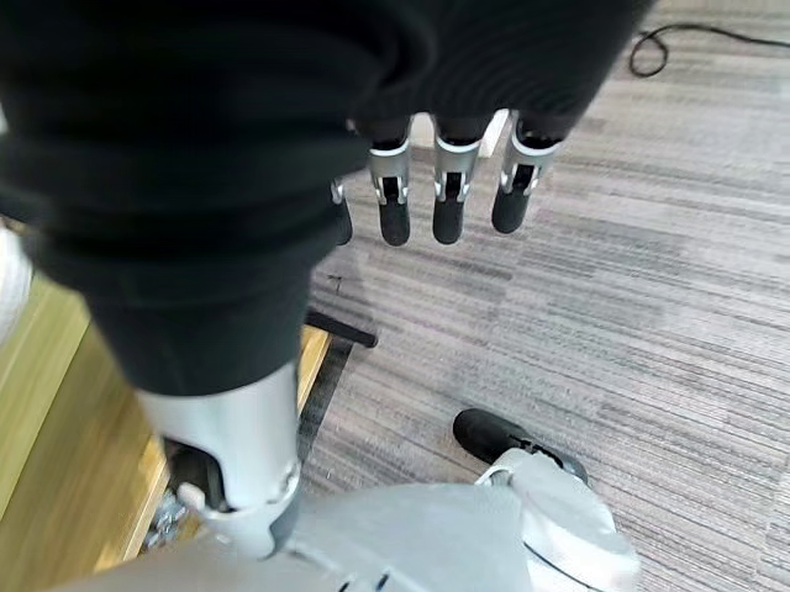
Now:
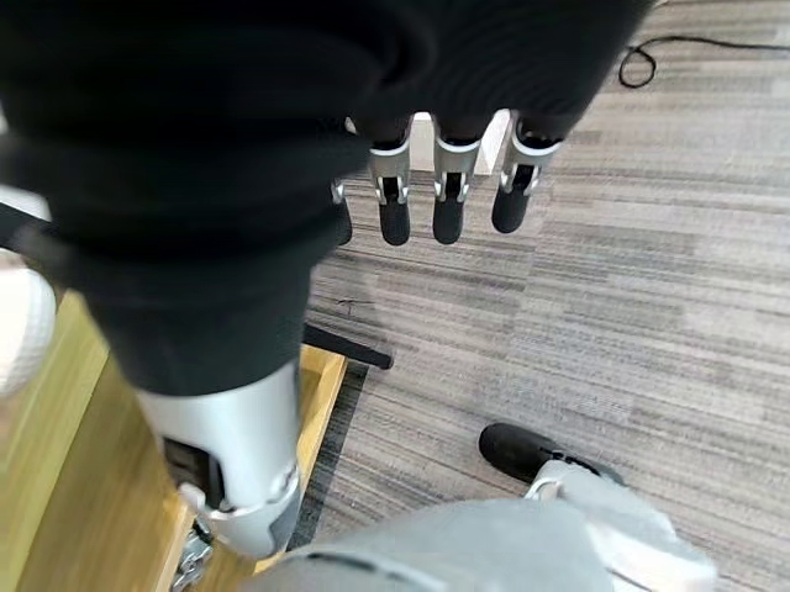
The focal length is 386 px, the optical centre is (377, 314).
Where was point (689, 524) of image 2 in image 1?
[643, 517]
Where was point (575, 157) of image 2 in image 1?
[576, 145]
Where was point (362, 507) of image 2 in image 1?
[337, 479]
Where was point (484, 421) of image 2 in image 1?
[460, 405]
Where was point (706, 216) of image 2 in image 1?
[698, 218]
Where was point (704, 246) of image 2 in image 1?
[692, 247]
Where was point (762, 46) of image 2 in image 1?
[778, 43]
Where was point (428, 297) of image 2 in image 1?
[416, 280]
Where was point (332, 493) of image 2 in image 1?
[309, 465]
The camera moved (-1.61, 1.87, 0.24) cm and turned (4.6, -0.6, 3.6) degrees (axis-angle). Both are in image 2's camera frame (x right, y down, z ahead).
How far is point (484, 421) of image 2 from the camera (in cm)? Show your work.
Match in image 1: (460, 405)
Lens distortion: small
With the camera's turn undone = (460, 405) rotated by (-4.6, 0.6, -3.6) degrees = (473, 433)
Shift in y = 433 - 421 = 12 px
Pixels from centre = 433 - 314 = 119 px
Depth = (focal length * move down - pixels from centre * move ahead) / shift = (386 * 1.87 - 119 * 0.24) / 12 = (721.82 - 28.56) / 12 = 693.26 / 12 = 57.8 cm
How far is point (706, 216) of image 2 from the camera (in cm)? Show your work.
Match in image 1: (698, 218)
Lens distortion: small
With the camera's turn undone = (698, 218) rotated by (-4.6, 0.6, -3.6) degrees = (693, 230)
Shift in y = 230 - 216 = 14 px
Pixels from centre = 230 - 314 = -84 px
Depth = (focal length * move down - pixels from centre * move ahead) / shift = (386 * 1.87 - (-84) * 0.24) / 14 = (721.82 - (-20.16)) / 14 = 741.98 / 14 = 53.0 cm
